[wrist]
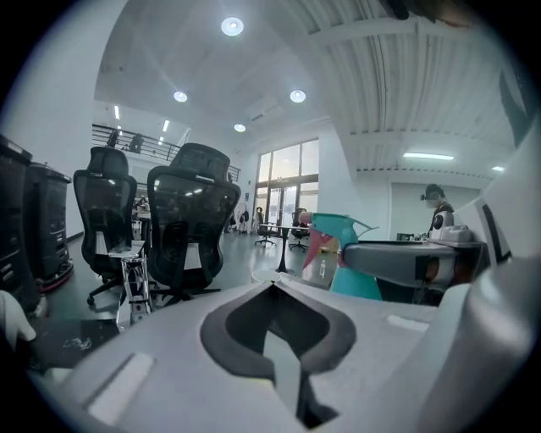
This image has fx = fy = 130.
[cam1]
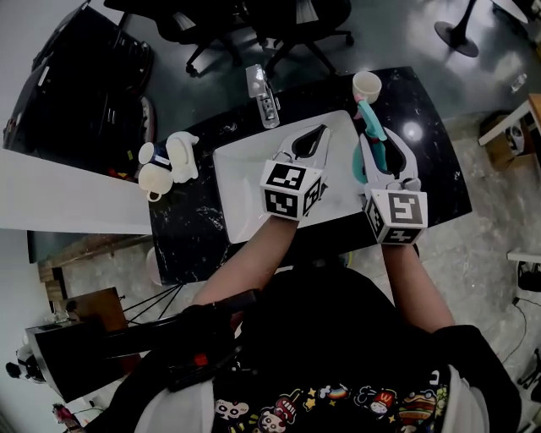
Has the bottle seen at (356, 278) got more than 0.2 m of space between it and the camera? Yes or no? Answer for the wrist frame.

No

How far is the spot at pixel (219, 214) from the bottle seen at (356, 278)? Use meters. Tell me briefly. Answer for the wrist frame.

approx 0.76 m

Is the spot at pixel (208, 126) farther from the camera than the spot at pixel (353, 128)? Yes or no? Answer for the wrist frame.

Yes

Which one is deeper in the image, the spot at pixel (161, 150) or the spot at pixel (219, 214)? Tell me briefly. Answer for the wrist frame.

The spot at pixel (161, 150), I'd say.

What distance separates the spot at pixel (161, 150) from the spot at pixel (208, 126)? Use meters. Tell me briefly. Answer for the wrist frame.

I'd say 2.37 m.

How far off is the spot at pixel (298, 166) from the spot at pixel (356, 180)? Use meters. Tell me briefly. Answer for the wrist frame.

About 2.33 m.

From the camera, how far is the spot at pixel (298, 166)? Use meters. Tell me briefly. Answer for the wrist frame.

That's 5.01 m.

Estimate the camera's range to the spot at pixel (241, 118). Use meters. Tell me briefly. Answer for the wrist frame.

4.60 m.

